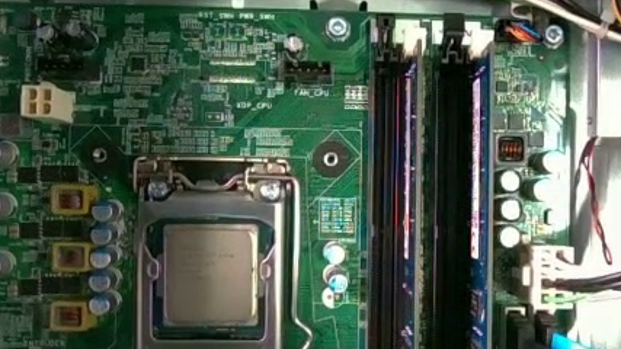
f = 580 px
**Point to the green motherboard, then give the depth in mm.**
<205, 60>, 189 mm

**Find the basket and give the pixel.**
Not visible

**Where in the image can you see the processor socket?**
<211, 275>

